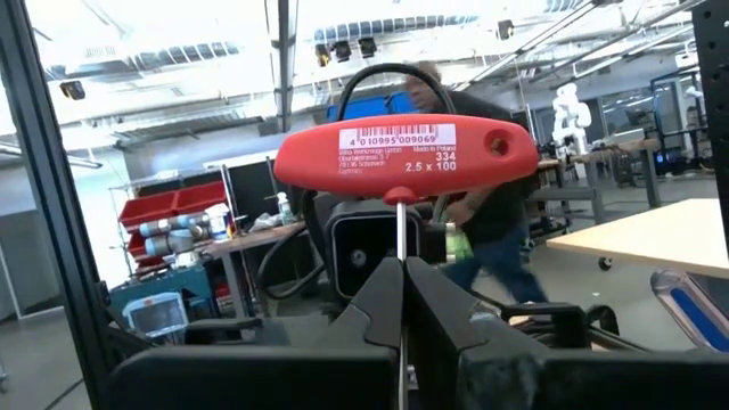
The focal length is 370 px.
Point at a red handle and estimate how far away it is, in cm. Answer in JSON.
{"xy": [408, 157], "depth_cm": 10.8}
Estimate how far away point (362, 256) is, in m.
0.19
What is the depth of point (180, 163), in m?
4.53
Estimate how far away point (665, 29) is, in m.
4.75
